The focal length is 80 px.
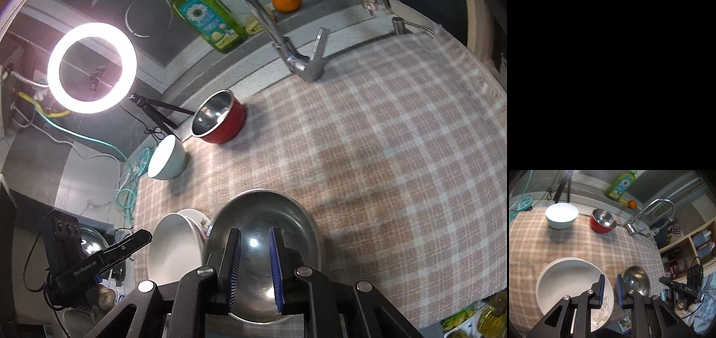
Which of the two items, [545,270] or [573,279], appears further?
[573,279]

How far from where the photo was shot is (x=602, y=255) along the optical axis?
0.277 m

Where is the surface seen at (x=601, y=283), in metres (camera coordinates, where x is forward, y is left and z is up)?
(0.096, 0.013, -0.035)

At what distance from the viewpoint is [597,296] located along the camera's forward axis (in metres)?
0.073

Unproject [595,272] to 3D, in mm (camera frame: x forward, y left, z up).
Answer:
(191, 38, -42)

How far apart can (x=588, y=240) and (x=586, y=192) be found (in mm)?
293

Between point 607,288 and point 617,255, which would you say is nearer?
point 607,288

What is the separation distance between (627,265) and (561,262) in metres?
0.254

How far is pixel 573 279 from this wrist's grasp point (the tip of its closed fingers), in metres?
0.112

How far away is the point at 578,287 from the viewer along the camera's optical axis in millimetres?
182

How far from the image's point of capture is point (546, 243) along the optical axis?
6.99 inches

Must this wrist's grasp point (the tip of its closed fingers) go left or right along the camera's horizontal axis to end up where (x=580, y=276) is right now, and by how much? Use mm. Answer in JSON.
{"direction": "left", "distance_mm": 79}

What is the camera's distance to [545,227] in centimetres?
18.6

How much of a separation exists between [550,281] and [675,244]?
2.464 ft

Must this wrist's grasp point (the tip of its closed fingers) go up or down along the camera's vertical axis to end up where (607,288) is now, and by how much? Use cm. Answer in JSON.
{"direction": "down", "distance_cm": 4.8}

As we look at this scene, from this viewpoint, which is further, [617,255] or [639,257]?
[639,257]

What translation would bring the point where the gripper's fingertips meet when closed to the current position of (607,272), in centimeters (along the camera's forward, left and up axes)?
(13.4, 1.1, -2.1)

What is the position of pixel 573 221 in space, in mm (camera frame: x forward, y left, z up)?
(208, 114, 105)

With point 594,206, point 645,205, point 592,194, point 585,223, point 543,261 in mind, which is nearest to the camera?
point 543,261

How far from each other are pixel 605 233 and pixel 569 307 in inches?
12.13

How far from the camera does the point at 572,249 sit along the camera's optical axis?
0.222 metres

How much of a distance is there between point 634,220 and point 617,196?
0.179 meters

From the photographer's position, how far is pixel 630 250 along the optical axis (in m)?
0.380

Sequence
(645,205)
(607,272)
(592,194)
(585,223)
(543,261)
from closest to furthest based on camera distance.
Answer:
(543,261) → (607,272) → (585,223) → (592,194) → (645,205)

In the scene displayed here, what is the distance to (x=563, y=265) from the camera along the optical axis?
0.503ft

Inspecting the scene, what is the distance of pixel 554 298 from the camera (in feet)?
0.440

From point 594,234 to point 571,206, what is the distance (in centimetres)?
13.8
